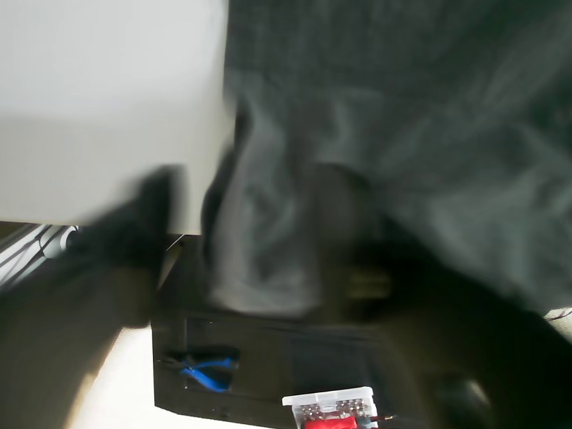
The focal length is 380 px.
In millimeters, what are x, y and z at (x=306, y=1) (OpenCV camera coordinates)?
(7, -80, 145)

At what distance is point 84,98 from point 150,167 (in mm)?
49

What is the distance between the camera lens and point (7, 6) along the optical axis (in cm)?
17.5

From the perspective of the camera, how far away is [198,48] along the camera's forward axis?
179 mm

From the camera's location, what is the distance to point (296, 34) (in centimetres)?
14.8

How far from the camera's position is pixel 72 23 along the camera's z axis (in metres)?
0.18

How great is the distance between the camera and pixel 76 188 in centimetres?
20.6

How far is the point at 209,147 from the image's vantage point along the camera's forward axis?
192 millimetres

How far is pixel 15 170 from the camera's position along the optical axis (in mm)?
203

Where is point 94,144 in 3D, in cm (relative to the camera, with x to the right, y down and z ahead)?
(-10.4, -3.8, 19.8)

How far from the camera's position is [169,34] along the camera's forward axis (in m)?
0.18

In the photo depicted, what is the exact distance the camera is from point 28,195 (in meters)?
0.21

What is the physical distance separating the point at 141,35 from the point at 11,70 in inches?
2.92

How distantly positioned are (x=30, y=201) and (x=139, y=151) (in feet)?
0.24

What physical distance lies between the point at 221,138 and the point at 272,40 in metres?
0.06

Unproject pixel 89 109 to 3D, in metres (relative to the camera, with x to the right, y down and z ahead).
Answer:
(-0.103, -0.055, 0.192)

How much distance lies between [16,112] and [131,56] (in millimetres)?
74
